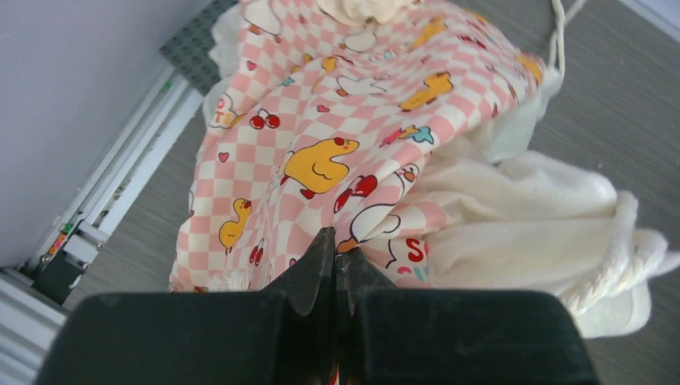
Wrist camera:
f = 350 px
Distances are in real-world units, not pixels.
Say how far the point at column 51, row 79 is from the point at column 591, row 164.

Approx. 24.1 inches

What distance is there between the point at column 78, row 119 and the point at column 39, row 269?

Approx. 7.6 inches

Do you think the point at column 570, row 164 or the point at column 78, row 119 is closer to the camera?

The point at column 78, row 119

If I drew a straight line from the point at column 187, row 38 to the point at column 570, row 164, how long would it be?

Approx. 19.8 inches

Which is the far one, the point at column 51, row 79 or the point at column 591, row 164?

The point at column 591, row 164

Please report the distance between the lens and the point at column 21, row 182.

Approx. 13.7 inches

